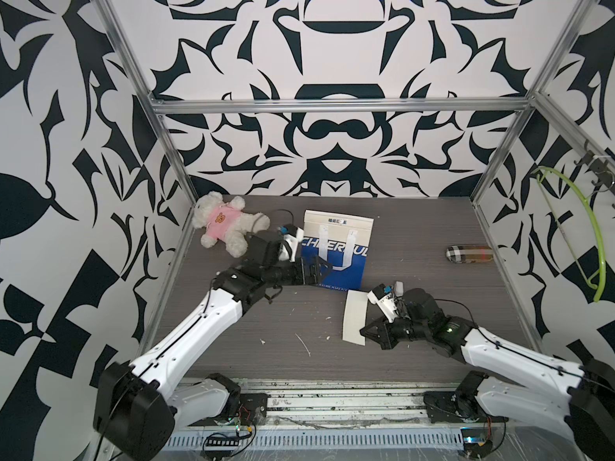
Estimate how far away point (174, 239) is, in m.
1.151
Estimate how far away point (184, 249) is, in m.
1.107
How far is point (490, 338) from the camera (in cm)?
56.3
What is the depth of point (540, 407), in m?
0.522
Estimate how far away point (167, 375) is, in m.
0.417
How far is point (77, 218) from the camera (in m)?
0.673
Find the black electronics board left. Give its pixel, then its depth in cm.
(214, 441), 73.6 cm
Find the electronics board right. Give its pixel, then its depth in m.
(473, 438), 0.715 m
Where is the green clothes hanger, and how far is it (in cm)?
(590, 281), 71.1 cm
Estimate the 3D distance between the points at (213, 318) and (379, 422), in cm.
51.9
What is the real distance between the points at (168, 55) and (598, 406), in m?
1.189
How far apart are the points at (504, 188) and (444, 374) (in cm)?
70.3
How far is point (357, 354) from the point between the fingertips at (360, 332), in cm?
9.9
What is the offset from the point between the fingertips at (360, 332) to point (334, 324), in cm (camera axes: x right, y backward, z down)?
-6.3, -11.6, 1.5
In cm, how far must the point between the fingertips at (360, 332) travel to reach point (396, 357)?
14.8
